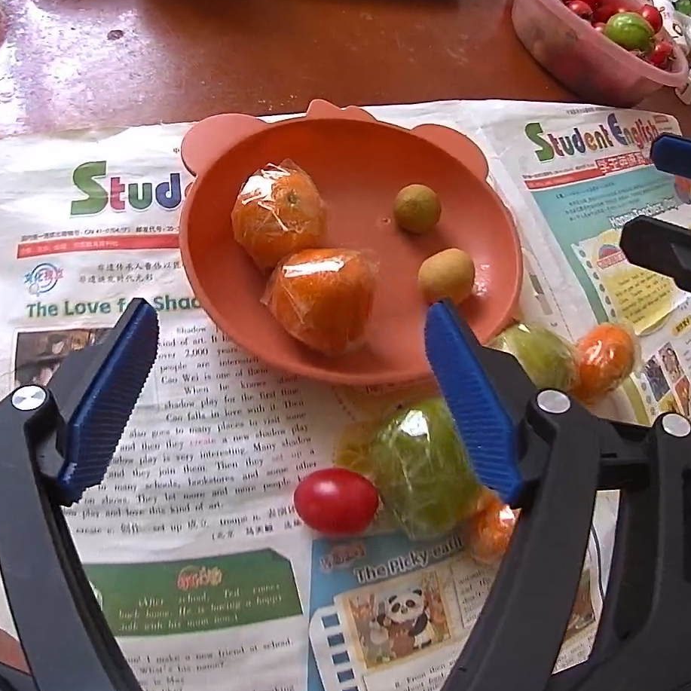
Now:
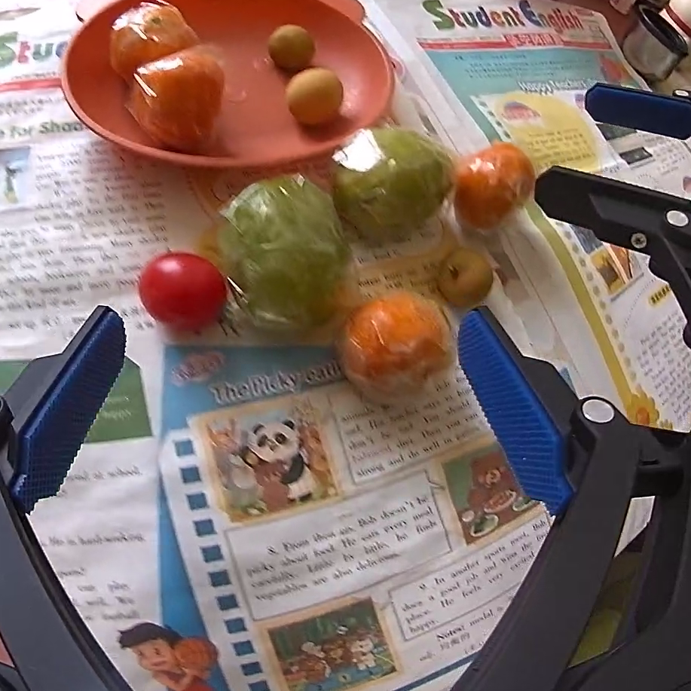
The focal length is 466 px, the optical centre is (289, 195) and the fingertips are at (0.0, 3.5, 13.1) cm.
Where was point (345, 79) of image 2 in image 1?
[475, 255]
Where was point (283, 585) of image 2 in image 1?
out of view
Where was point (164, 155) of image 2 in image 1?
[315, 372]
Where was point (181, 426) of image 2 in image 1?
[328, 603]
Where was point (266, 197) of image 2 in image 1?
[422, 424]
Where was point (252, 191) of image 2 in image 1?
[408, 417]
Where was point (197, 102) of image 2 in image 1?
[351, 317]
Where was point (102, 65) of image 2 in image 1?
[222, 233]
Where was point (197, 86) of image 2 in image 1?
[353, 301]
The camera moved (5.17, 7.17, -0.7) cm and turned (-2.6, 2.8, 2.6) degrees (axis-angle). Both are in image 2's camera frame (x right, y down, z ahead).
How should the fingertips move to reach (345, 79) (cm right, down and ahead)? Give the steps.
Match in image 1: (475, 255)
Lens distortion: small
With the camera's turn undone = (475, 255) rotated by (2.6, -2.8, -2.6) degrees = (450, 225)
Disparity in y = 225 - 79 = 146 px
Pixels from centre = 225 - 195 = 30 px
Depth = (focal length × move down - pixels from centre × move ahead) / disparity = (466 × 7.17 - 30 × (-0.7)) / 146 = (3341.22 - (-21)) / 146 = 3362.22 / 146 = 23.0 cm
Right of the camera ≈ 2.8 cm
Down from the camera ≈ -5.9 cm
From the fingertips = (right, down, depth) - fingertips = (2.8, -5.9, 23.0) - (0.0, 3.5, 13.1) = (2.8, -9.4, 9.9) cm
Is that point where the fingertips would close? no
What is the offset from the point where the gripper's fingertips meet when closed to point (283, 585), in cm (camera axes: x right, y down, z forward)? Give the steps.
Match in image 1: out of view, so can't triangulate
Depth by eye ≈ 11.2 cm
Right of the camera ≈ -0.2 cm
Down from the camera ≈ 12.8 cm
From the fingertips = (right, down, depth) - fingertips = (-0.2, 12.8, 11.2) - (0.0, 3.5, 13.1) = (-0.2, 9.3, -1.9) cm
Is that point where the fingertips would close? no
